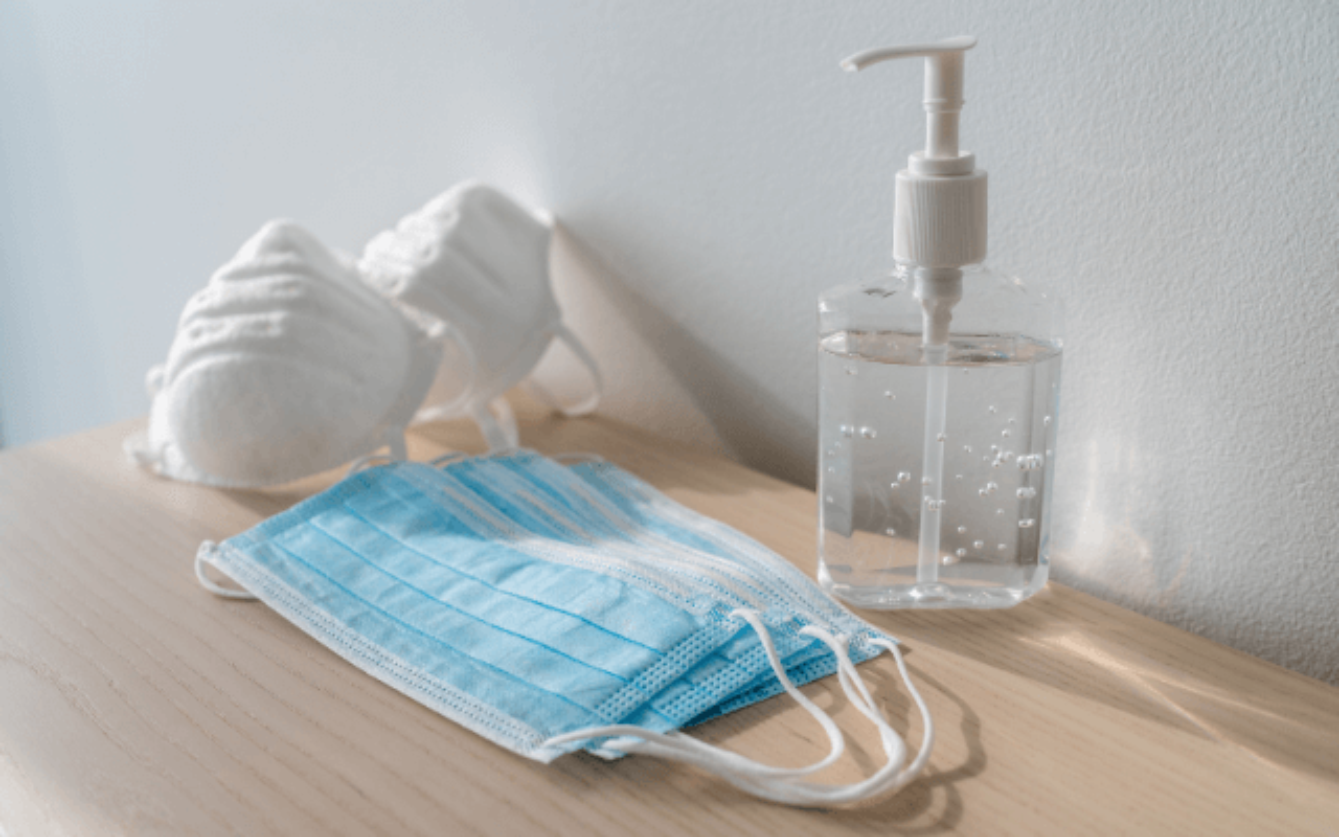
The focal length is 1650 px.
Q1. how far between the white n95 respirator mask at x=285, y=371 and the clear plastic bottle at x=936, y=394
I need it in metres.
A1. 0.237

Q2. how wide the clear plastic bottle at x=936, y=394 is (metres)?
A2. 0.072

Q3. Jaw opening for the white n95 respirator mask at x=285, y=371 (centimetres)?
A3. 11.1

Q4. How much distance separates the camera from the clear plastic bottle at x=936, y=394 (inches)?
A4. 19.5

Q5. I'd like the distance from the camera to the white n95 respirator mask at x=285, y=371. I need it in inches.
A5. 23.2

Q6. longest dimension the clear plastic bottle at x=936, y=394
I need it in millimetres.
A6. 169

